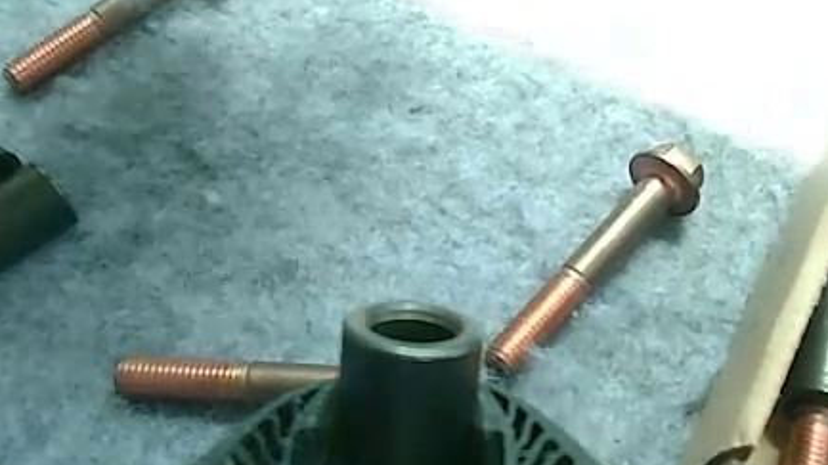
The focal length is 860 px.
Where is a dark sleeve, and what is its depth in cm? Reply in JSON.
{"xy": [410, 450], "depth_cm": 11.2}
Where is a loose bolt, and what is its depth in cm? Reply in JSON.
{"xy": [226, 377], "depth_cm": 18.9}
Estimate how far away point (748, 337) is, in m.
0.182
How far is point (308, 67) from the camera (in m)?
0.248
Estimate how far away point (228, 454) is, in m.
0.104
